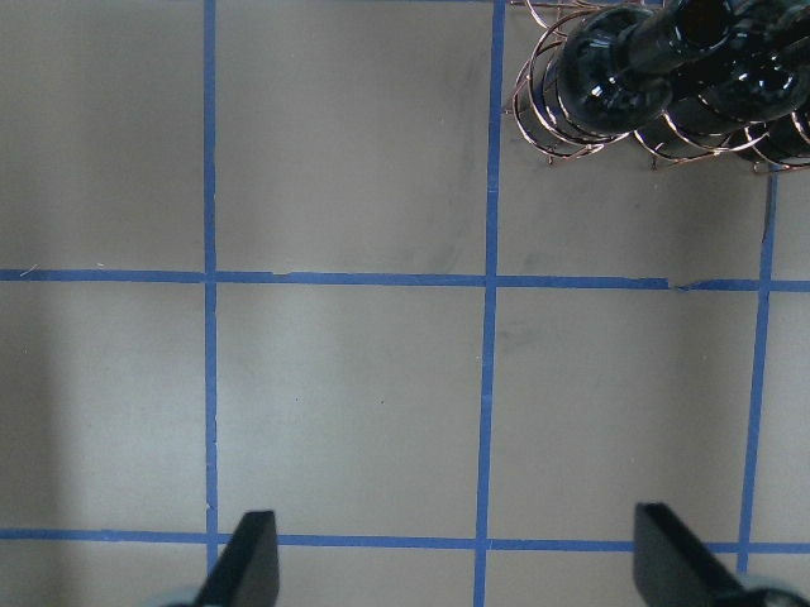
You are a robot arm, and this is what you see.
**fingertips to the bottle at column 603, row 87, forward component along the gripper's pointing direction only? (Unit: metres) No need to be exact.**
0.18 metres

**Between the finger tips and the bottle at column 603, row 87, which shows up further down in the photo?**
The finger tips

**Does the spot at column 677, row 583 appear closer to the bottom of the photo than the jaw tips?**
Yes

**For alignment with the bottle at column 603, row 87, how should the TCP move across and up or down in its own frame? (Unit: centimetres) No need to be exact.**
Right by 10 centimetres / up by 16 centimetres

